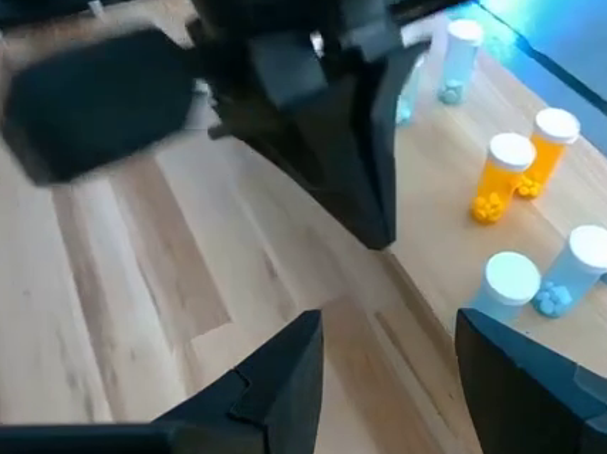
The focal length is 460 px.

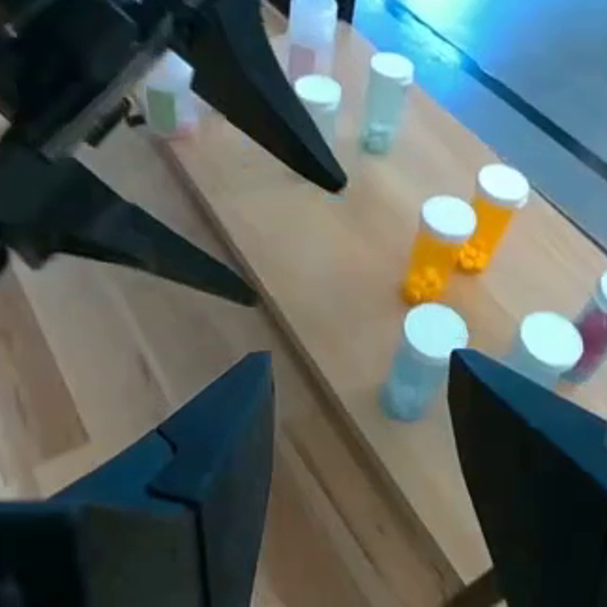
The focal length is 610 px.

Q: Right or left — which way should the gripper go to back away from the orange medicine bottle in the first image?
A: left
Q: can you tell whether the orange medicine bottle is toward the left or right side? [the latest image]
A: right
